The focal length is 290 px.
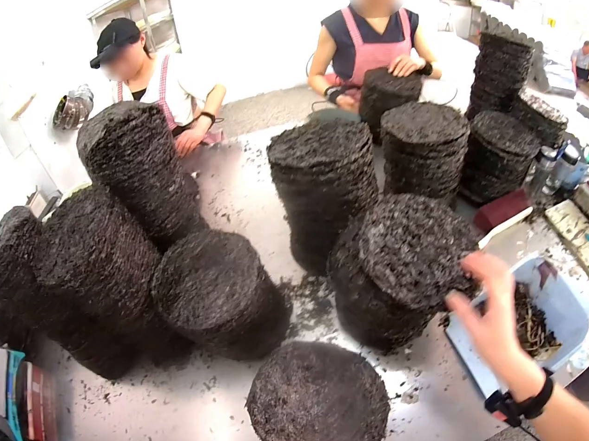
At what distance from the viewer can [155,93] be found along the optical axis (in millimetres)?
926

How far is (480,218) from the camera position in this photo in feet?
2.068

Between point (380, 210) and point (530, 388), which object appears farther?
point (380, 210)

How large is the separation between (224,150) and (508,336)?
106.0 cm

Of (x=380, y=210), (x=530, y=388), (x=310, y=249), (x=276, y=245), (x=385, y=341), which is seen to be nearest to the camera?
(x=530, y=388)

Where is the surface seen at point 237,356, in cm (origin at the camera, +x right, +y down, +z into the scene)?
(-11.8, 25.9, 49.9)

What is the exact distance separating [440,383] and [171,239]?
654 mm

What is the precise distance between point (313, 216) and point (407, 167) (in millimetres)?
244

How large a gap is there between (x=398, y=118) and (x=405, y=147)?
0.337 feet

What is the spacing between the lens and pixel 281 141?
21.94 inches

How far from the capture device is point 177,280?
450 mm

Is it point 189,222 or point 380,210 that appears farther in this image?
point 189,222

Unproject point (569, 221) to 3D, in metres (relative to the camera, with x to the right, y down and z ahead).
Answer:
(0.807, 0.006, 0.551)

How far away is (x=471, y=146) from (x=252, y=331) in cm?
67.3

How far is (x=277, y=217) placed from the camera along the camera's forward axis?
785mm

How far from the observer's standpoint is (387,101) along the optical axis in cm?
79.3

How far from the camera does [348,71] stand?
1.033 metres

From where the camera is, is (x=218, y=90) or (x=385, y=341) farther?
(x=218, y=90)

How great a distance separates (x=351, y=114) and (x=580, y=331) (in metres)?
0.933

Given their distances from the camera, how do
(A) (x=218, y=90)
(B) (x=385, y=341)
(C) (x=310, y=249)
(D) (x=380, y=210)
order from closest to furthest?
(D) (x=380, y=210) → (B) (x=385, y=341) → (C) (x=310, y=249) → (A) (x=218, y=90)

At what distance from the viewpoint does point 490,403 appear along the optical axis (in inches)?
10.14

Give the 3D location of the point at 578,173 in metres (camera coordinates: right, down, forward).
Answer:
(0.937, -0.164, 0.585)

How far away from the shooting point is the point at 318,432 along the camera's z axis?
292 millimetres
